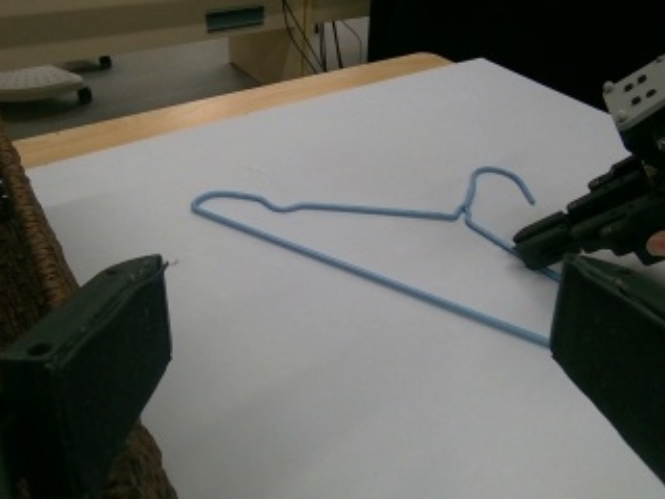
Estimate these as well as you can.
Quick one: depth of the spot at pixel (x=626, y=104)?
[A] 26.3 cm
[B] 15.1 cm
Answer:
[A]
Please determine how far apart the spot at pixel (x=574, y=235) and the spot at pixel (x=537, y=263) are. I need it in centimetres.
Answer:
3.2 cm.
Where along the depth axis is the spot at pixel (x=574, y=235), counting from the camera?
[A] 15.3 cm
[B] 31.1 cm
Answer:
[B]
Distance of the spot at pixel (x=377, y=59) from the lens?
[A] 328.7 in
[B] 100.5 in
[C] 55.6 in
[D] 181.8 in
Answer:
[C]
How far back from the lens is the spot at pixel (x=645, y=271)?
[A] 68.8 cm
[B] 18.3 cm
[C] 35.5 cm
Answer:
[C]
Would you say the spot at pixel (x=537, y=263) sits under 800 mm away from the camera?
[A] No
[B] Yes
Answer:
[B]
